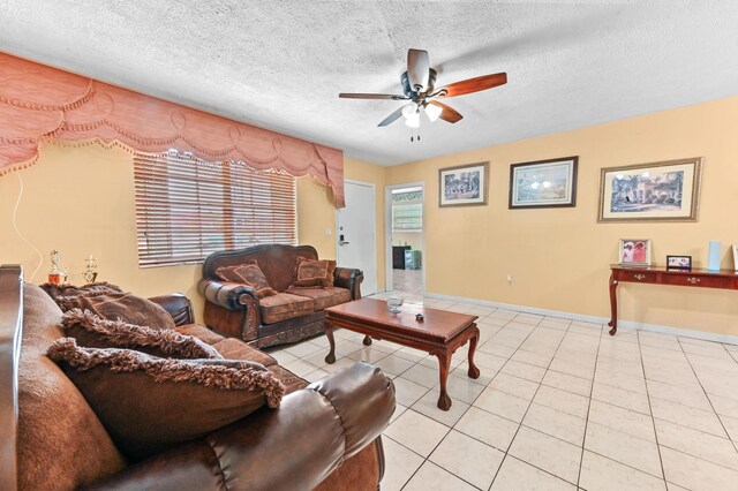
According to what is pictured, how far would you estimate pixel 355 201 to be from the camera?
15.5ft

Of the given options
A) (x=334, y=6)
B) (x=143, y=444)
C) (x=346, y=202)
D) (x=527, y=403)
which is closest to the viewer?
(x=143, y=444)

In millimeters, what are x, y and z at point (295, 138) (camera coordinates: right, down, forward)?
(-904, -1316, 3553)

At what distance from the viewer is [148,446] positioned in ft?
2.11

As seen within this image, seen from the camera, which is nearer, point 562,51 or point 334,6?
point 334,6

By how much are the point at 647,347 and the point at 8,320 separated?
4045 millimetres

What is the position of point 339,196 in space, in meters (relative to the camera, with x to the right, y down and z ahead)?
(-0.43, -0.71, 4.18)

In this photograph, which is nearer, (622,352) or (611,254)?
(622,352)

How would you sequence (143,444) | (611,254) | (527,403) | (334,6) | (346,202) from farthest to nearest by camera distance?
(346,202) → (611,254) → (527,403) → (334,6) → (143,444)

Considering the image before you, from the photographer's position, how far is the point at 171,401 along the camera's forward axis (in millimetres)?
637

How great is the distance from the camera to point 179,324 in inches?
83.9

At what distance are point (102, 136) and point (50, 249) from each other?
94 centimetres

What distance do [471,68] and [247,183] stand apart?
2551 mm

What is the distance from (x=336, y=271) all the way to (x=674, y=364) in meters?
3.20

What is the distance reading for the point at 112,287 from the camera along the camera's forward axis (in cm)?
183

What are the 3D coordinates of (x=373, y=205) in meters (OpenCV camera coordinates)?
(0.07, -0.69, 5.02)

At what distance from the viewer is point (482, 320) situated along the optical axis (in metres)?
3.57

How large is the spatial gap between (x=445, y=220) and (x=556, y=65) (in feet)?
8.80

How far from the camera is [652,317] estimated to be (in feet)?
10.1

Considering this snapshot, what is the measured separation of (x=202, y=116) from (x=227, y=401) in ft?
9.58

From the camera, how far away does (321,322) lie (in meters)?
3.05

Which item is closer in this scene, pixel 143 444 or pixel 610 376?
pixel 143 444

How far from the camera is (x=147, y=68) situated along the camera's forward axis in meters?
2.06
